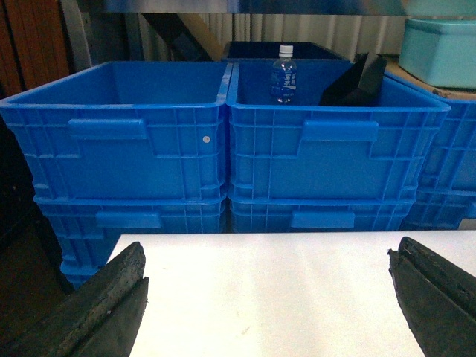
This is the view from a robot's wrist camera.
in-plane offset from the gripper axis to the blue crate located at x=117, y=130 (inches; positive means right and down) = -6.9, 2.9
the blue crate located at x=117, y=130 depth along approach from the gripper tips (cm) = 30.9
